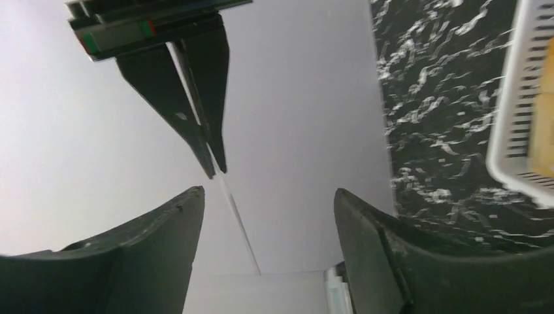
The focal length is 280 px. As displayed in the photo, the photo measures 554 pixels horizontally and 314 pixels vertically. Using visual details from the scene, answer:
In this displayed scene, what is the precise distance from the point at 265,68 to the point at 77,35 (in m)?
0.615

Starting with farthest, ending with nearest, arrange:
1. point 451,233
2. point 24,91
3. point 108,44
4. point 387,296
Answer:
point 24,91
point 451,233
point 108,44
point 387,296

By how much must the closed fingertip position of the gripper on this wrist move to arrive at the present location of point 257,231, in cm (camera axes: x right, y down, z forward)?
(-3.2, 14.9, 50.7)

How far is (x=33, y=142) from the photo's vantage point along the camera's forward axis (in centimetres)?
61.1

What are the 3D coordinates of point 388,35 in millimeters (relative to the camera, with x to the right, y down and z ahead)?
(264, -281, 635)

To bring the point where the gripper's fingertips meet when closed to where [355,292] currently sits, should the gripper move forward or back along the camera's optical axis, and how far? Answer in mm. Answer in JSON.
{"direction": "back", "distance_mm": 32}

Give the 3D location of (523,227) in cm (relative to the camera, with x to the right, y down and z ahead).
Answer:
(30.7, 8.2, 34.1)

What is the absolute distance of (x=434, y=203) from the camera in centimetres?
51.8

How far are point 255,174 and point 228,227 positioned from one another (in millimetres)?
138

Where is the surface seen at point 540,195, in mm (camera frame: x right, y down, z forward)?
(267, 35, 277)

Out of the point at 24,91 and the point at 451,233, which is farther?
the point at 24,91

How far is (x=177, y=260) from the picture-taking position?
113 mm

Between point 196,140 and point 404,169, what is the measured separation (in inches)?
22.40

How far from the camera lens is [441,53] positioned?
46.5 centimetres

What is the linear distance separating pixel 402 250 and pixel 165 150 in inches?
24.65

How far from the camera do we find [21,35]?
62.2 centimetres

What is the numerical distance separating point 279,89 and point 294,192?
0.829 ft

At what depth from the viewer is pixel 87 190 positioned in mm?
615

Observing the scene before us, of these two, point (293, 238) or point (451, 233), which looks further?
point (293, 238)

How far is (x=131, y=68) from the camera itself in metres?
0.125

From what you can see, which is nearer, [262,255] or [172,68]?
[172,68]

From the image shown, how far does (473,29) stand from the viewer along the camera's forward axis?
1.287 ft

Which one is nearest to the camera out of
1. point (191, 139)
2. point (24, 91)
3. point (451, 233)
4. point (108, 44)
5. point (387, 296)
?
point (387, 296)

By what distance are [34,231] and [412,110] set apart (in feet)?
2.743

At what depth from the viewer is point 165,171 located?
633mm

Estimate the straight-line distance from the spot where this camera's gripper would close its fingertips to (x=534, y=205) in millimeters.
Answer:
357

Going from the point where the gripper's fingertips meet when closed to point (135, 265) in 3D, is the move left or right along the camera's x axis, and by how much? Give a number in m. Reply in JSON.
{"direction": "left", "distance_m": 0.036}
